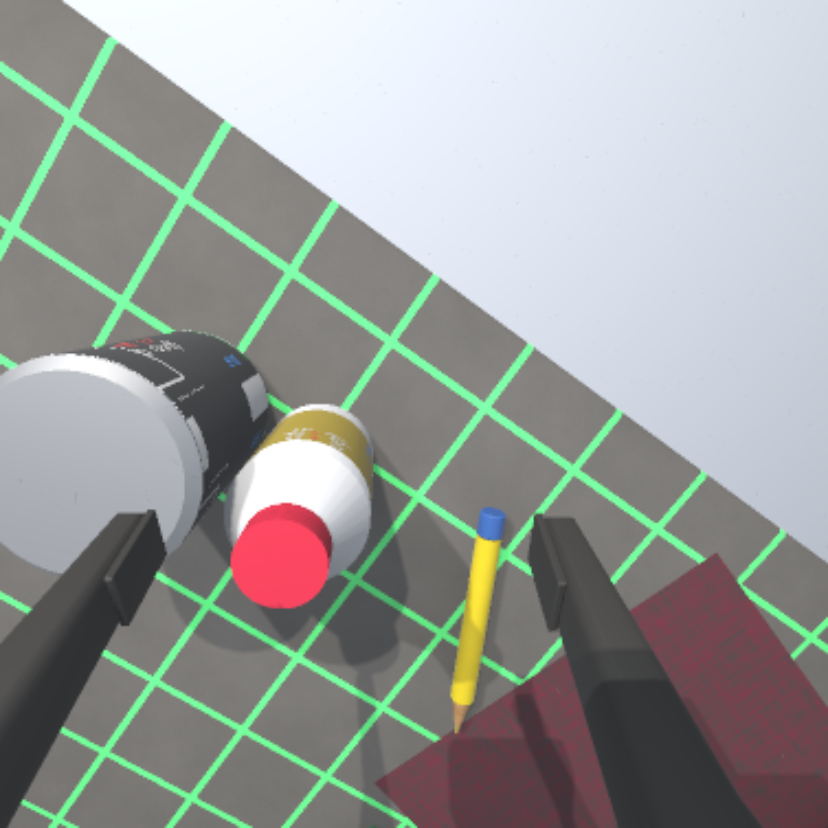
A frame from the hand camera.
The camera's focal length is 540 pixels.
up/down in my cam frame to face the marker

down

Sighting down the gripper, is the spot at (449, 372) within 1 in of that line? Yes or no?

no

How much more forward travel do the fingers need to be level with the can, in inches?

2.2 in

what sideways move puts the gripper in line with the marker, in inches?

2.1 in to the right

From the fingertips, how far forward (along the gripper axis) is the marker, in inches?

4.7 in

